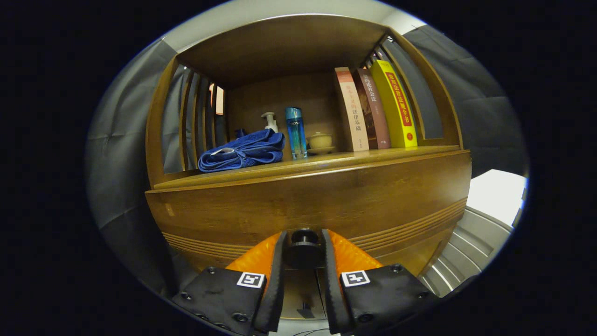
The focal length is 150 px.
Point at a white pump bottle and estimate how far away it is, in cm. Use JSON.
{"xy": [270, 122], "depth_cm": 49.4}
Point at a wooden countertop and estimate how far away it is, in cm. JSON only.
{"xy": [354, 159], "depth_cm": 16.9}
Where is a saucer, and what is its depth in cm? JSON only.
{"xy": [322, 150], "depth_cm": 45.4}
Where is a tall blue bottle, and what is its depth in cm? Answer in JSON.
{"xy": [296, 133], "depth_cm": 47.8}
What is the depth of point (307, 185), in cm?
16.6
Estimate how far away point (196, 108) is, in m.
0.326
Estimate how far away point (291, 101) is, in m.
0.506
